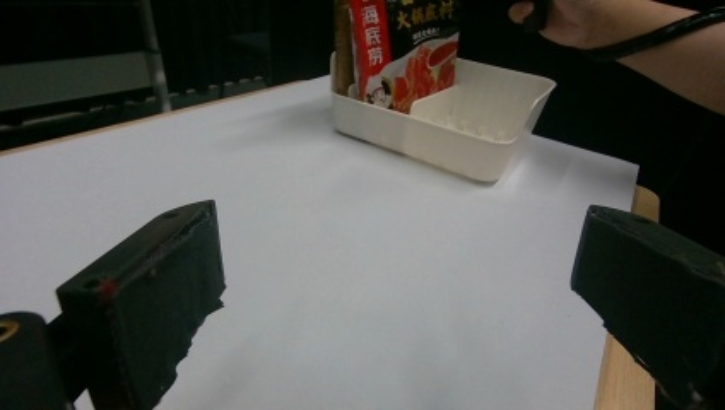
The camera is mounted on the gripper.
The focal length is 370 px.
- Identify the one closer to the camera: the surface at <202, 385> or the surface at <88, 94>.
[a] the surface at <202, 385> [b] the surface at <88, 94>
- [a] the surface at <202, 385>
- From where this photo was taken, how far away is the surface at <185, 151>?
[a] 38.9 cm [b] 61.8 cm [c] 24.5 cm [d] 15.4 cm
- [a] 38.9 cm
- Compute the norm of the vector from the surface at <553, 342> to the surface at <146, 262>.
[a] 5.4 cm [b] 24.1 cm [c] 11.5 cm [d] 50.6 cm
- [b] 24.1 cm
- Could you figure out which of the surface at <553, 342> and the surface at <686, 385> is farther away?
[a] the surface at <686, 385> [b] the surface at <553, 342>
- [b] the surface at <553, 342>
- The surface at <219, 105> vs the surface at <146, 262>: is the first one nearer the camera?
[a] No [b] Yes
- [a] No
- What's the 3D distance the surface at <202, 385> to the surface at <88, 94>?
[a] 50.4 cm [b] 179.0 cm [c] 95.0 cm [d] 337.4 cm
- [b] 179.0 cm
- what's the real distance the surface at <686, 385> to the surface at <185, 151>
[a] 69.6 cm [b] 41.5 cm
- [b] 41.5 cm
